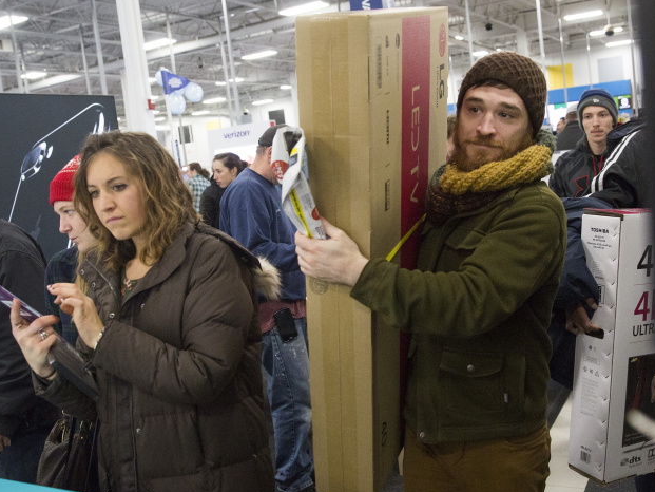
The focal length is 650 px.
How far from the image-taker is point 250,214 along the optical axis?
2798 millimetres

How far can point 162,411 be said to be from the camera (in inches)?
57.1

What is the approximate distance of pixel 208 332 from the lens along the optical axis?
4.74 ft

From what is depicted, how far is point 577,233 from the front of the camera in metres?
1.81

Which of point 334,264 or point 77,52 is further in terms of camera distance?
point 77,52

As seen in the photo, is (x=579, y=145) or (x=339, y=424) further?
(x=579, y=145)

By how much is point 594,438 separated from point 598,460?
0.06 m

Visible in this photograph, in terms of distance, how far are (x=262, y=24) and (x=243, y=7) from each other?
0.53 m

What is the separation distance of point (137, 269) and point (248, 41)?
16578mm

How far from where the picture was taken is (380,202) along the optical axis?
111cm

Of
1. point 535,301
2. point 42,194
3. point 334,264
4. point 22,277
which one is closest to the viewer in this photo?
point 334,264

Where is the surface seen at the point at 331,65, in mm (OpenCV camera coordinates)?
(7, -287, 1040)

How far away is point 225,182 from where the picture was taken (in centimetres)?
518

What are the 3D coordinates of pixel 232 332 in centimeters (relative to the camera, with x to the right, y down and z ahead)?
(-21, 20, 147)

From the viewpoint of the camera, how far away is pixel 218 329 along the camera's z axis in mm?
1454

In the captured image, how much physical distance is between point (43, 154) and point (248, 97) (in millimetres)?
22312

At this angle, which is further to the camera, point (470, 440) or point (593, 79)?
point (593, 79)

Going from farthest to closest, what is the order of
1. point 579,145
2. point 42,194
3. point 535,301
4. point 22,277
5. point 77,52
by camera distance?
point 77,52 > point 42,194 > point 579,145 > point 22,277 > point 535,301

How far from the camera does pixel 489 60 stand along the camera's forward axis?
52.5 inches

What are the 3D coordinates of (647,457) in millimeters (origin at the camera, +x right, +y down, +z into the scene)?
(866, 573, 1713)

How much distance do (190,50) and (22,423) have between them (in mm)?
14463

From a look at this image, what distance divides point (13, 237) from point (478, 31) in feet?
59.3

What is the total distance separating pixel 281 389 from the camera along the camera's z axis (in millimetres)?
2822
